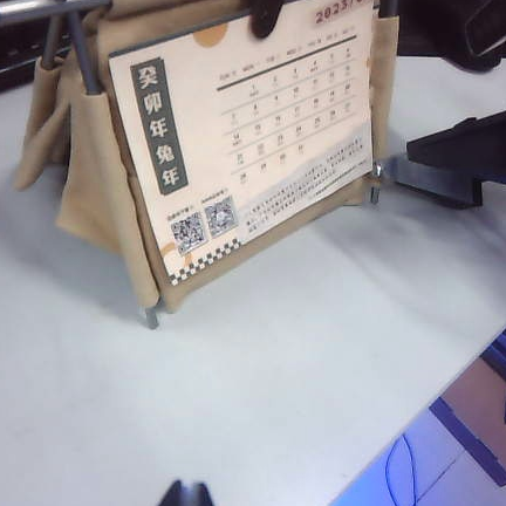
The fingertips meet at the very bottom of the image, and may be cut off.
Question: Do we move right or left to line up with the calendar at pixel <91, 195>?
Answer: left

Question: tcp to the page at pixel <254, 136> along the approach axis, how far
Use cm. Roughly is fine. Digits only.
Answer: 21

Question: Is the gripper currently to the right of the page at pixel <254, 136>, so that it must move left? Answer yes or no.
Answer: No

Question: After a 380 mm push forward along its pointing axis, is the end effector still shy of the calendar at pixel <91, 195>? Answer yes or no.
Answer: No

